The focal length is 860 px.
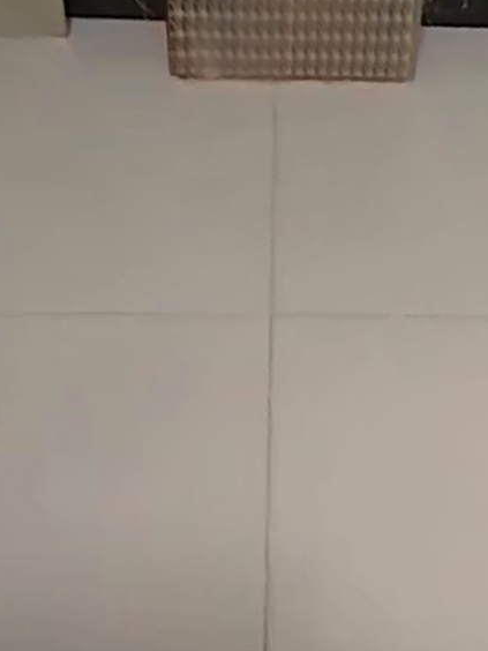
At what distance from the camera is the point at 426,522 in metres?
1.12

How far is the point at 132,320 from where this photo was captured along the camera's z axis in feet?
3.72

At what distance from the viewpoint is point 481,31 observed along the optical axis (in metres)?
1.52

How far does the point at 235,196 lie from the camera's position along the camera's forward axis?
1.67m

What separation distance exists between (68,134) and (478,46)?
0.79 meters

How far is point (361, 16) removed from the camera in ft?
4.48

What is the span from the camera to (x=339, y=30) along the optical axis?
138.4 cm

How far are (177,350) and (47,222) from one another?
2.462 ft

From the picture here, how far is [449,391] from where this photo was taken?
3.670 ft

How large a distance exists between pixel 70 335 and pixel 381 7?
0.72m

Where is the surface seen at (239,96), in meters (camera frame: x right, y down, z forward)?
(-0.007, -0.408, 1.518)

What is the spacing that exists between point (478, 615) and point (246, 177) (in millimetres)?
905

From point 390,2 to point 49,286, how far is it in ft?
3.02

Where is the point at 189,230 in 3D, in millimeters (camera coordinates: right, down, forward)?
(-107, -194, 1745)

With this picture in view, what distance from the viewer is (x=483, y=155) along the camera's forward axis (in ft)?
5.23

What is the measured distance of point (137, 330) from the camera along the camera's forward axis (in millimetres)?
1138

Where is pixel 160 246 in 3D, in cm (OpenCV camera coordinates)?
(-16.6, -16.2, 176.4)

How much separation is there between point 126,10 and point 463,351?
837 millimetres
